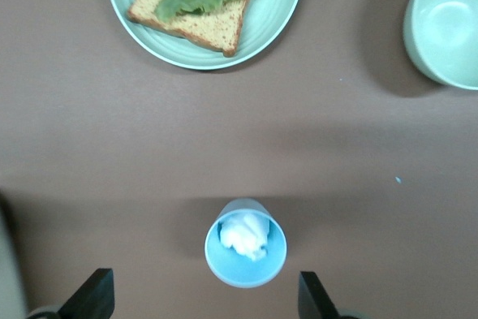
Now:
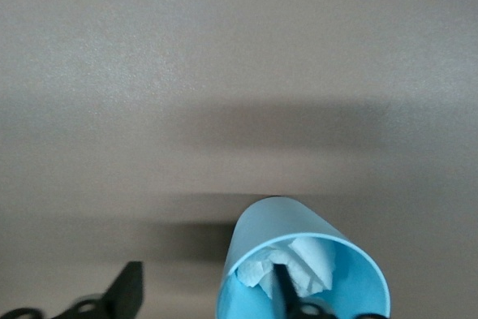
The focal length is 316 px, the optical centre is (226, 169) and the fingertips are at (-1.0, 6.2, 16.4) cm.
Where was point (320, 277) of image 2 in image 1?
[260, 237]
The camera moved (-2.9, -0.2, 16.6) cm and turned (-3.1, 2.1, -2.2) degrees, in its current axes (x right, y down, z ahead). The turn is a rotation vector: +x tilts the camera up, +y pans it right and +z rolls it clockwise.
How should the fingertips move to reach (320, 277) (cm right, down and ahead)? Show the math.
Match in image 1: (260, 237)
Lens distortion: small
Without the rotation = (260, 237) rotated by (3.1, -2.1, 2.2) degrees = (246, 220)
Shift in x = 246 − 320 = -74 px
Pixels from centre = 246 − 226 = 20 px
Depth = (focal length × move right − pixels from centre × move ahead) / shift = (316 × (-2.9) − 20 × 16.6) / (-74) = (-916.4 − 332) / (-74) = -1248.4 / (-74) = 16.9 cm
Right of the camera = (x − centre x) × depth / focal length = (320 − 226) × 16.9 / 316 = 5.0 cm
Down from the camera = (y − centre y) × depth / focal length = (277 − 169) × 16.9 / 316 = 5.8 cm
From the fingertips = (right, down, depth) − fingertips = (5.0, 5.8, 16.9) − (-1.0, 6.2, 16.4) = (6.0, -0.4, 0.5) cm
If I closed now, would that point be between the fingertips? no
